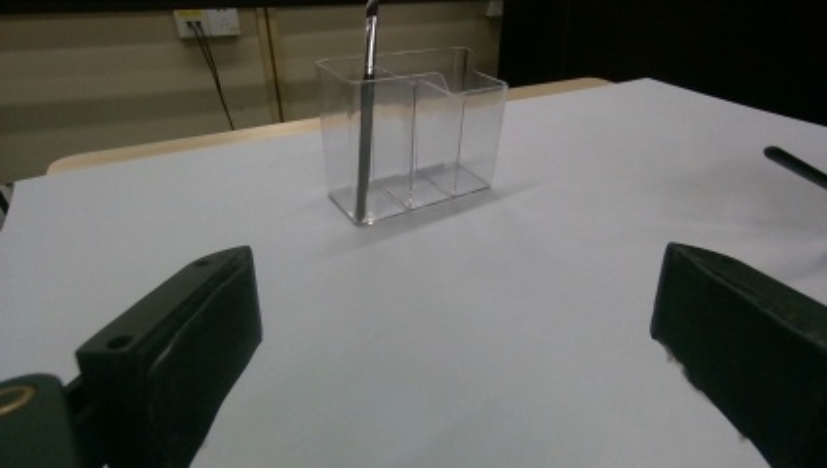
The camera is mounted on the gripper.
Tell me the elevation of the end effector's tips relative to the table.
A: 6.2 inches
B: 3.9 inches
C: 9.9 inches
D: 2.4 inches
B: 3.9 inches
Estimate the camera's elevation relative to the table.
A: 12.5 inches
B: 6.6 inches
B: 6.6 inches
